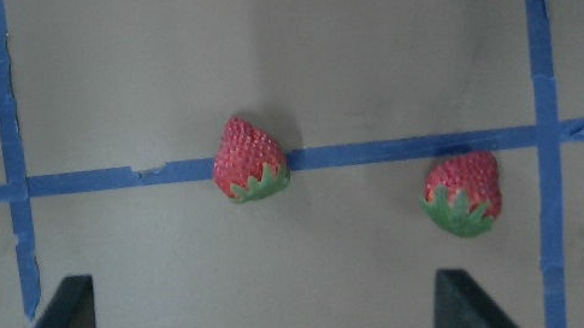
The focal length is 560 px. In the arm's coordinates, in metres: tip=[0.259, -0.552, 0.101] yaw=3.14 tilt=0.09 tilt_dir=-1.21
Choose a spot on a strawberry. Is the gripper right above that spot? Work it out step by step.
Strawberry: at (249, 160)
Spot straight below the gripper: (254, 204)
Gap right in the image ≈ -0.002 m
Gap up in the image ≈ 0.025 m
Image right, in the arm's axes = (cos(yaw), sin(yaw)) = (cos(3.14), sin(3.14)) = (-1.000, 0.002)
Image up, in the arm's axes = (-sin(yaw), cos(yaw)) = (-0.002, -1.000)
Move = gap right * image right + gap up * image up = -0.002 * (-1.000, 0.002) + 0.025 * (-0.002, -1.000) = (0.002, -0.025) m
Goal = tip + move = (0.259, -0.552) + (0.002, -0.025) = (0.261, -0.577) m
Length of the move = sqrt(0.002^2 + (-0.025)^2) = 0.025 m
Lined up (within 0.02 m)? 0.025 >= 0.02, so no
